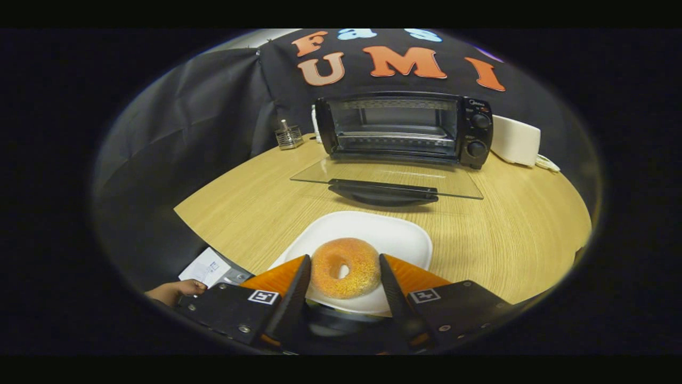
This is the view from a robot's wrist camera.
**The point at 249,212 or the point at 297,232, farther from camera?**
the point at 249,212

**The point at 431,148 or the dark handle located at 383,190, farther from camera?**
the point at 431,148

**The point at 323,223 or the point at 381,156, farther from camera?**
the point at 381,156

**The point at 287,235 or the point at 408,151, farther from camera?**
the point at 408,151

